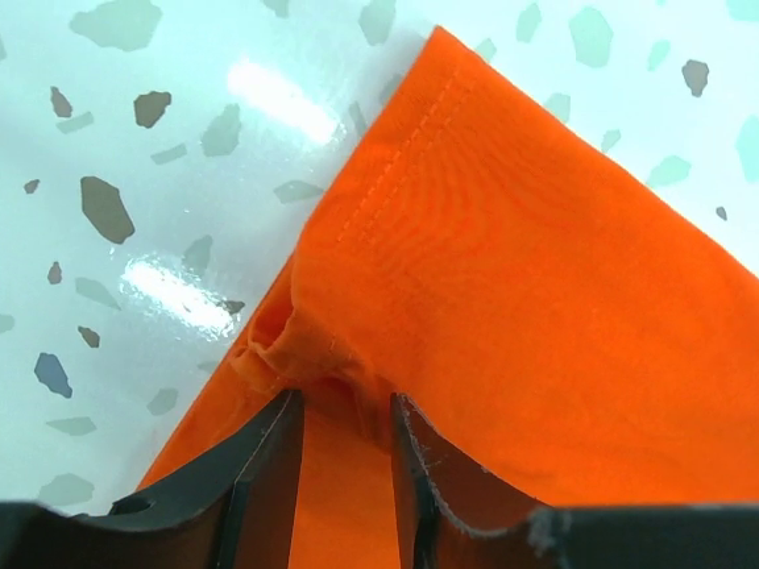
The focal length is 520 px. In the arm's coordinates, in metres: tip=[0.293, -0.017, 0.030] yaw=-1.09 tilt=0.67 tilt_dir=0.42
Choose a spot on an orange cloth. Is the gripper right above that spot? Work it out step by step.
Orange cloth: at (484, 270)
Where the gripper would land: (344, 389)
Error right in the image: about 0.044 m
Error up in the image: about 0.037 m
Image right, in the arm's axes = (cos(yaw), sin(yaw)) = (cos(-1.09), sin(-1.09)) = (0.462, -0.887)
Image up, in the arm's axes = (-sin(yaw), cos(yaw)) = (0.887, 0.462)
Move = error right * image right + error up * image up = 0.044 * (0.462, -0.887) + 0.037 * (0.887, 0.462) = (0.053, -0.022) m
Goal = tip + move = (0.293, -0.017) + (0.053, -0.022) = (0.346, -0.039) m
Length of the move = sqrt(0.053^2 + (-0.022)^2) = 0.057 m
Lined up (within 0.02 m)? 0.057 >= 0.02, so no
